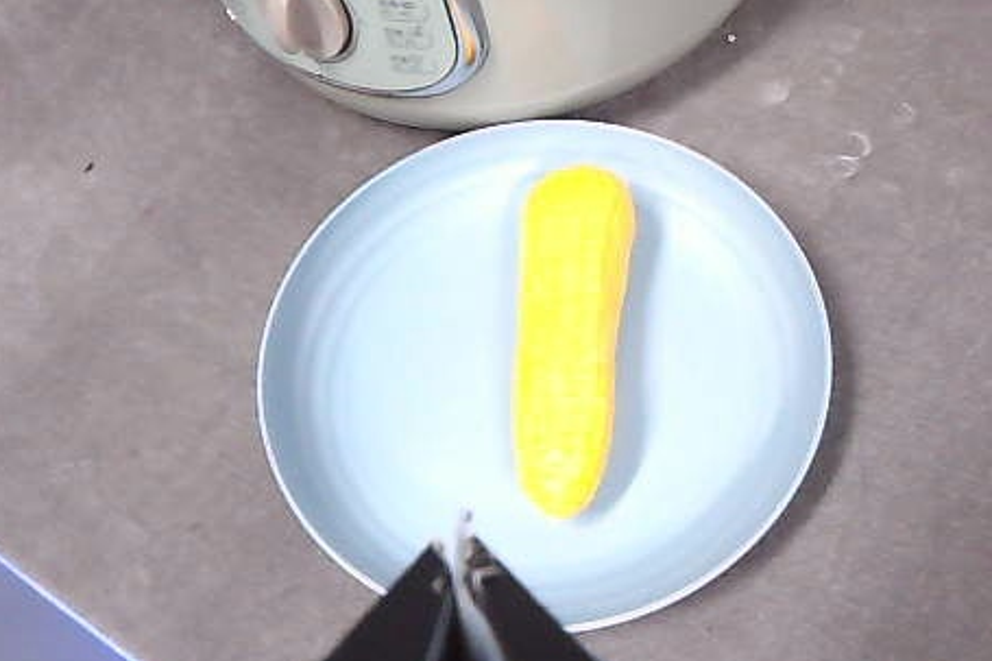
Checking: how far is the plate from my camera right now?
About 36.9 cm
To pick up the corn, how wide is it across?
About 3.3 cm
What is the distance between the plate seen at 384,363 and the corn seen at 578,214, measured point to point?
About 9.0 cm
